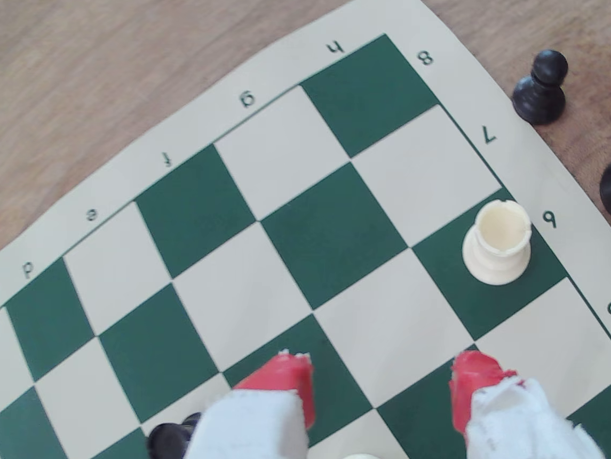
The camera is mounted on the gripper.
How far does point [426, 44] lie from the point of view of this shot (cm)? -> Its depth is about 23.3 centimeters.
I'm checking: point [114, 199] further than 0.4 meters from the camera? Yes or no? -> no
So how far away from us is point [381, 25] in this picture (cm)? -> Point [381, 25] sits about 23.9 centimeters away.
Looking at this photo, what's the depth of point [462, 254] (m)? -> About 0.204 meters.
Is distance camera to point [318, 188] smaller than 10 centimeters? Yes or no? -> no
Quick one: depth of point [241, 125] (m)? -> Approximately 0.240 meters.
